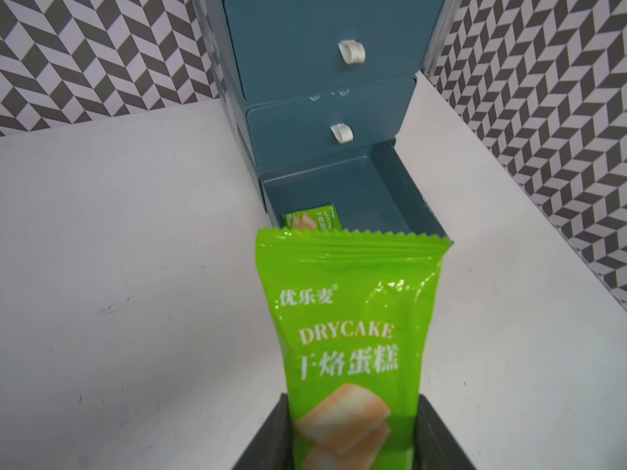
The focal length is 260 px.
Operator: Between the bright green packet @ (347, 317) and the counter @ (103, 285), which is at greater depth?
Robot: The counter
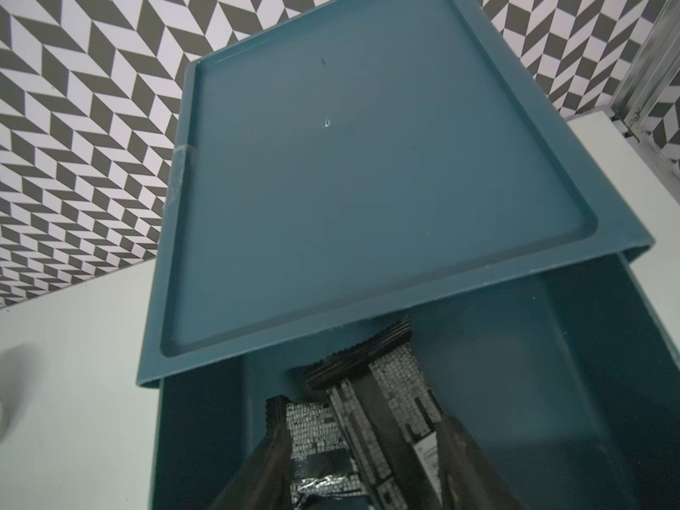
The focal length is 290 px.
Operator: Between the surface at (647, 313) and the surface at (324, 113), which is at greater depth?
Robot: The surface at (324, 113)
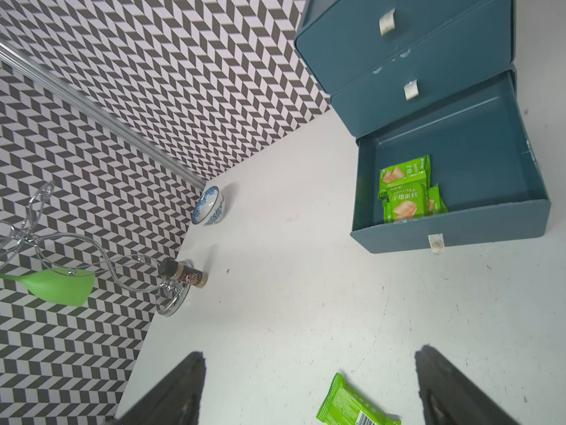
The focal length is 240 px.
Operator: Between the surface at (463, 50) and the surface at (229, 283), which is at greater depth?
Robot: The surface at (229, 283)
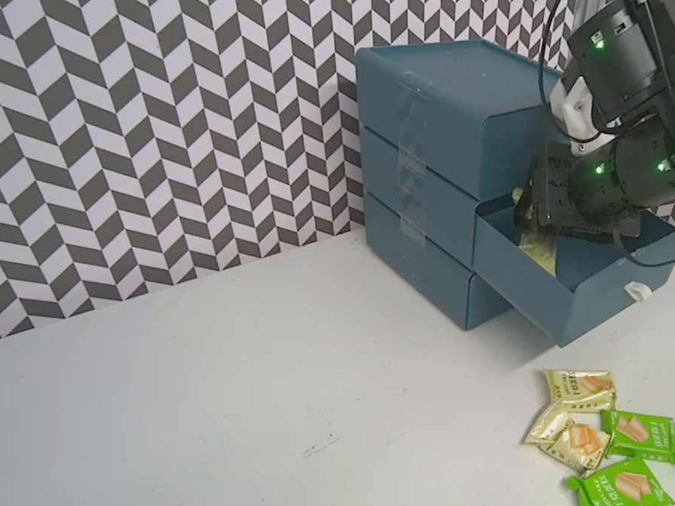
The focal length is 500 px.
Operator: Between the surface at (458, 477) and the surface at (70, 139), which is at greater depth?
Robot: The surface at (70, 139)
